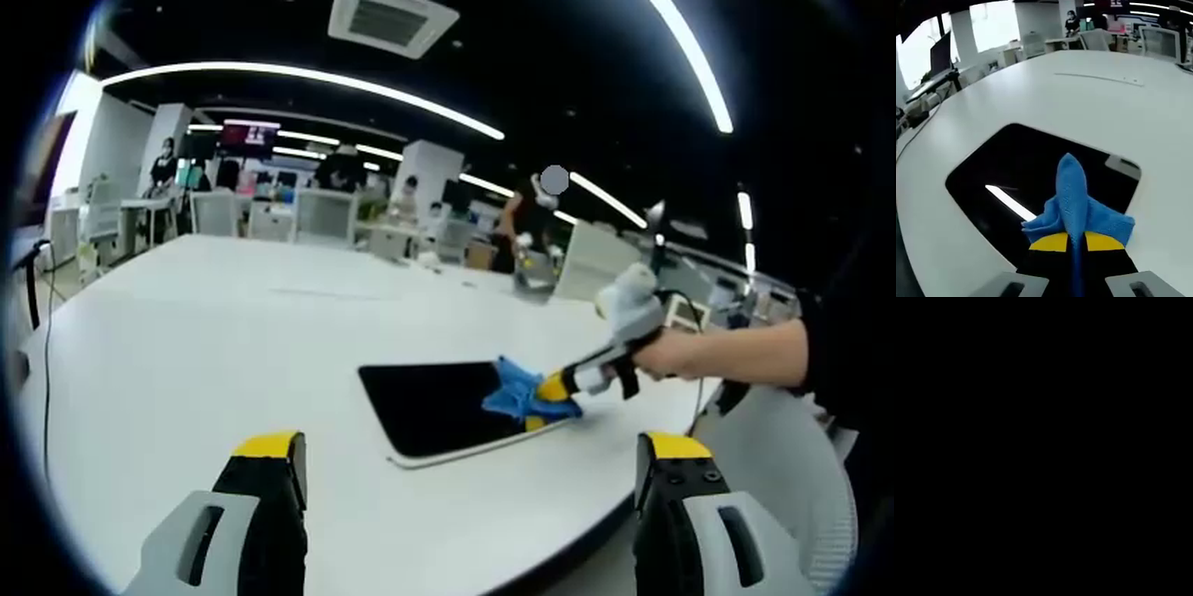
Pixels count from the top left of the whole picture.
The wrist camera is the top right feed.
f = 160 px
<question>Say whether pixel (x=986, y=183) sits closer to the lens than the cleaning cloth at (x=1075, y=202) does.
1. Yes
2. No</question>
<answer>2.</answer>
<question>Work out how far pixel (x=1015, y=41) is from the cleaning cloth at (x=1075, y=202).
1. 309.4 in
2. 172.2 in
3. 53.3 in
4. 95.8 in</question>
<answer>2.</answer>
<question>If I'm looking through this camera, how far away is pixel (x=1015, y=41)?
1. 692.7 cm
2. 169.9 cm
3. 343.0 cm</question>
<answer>3.</answer>
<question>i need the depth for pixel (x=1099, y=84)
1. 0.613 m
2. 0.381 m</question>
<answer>2.</answer>
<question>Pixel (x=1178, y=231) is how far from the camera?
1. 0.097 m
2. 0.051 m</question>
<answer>1.</answer>
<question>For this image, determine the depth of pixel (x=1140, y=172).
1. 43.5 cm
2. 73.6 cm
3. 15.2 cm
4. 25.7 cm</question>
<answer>3.</answer>
